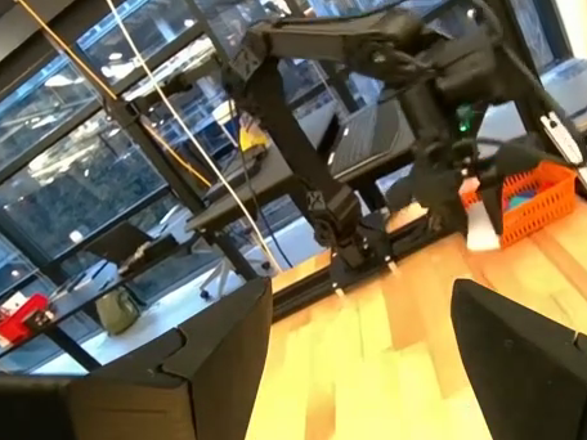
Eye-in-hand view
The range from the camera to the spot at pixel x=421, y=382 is 49.6 cm.
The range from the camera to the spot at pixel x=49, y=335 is 283.6 cm.
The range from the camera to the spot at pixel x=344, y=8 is 286.6 cm.
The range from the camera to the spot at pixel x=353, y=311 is 69.8 cm.
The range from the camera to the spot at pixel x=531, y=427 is 6.9 cm.
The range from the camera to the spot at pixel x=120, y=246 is 244.0 cm.
